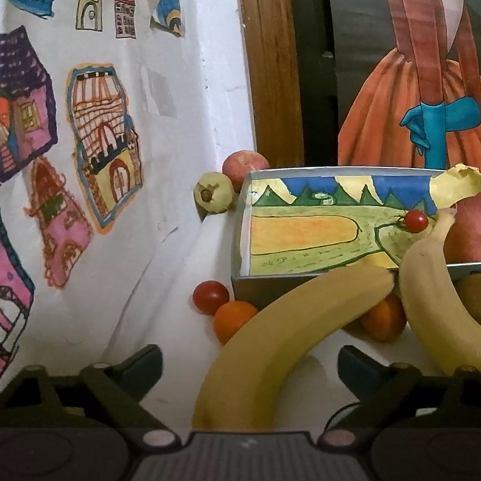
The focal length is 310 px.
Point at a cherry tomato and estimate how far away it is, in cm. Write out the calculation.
Position in the image: (210, 294)
Endpoints: (196, 308), (222, 284)
Apparent size = √((222 − 196)² + (308 − 284)²) = 35 px
Actual size ≈ 2.5 cm
Depth = focal length × actual size / apparent size = 310 × 2.5 / 35 = 22.1 cm
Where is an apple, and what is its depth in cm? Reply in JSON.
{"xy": [480, 234], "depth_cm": 17.9}
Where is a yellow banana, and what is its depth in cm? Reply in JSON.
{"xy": [425, 258], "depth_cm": 15.6}
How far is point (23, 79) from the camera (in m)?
0.086
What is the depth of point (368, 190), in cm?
39.5
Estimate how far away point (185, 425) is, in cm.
14.9
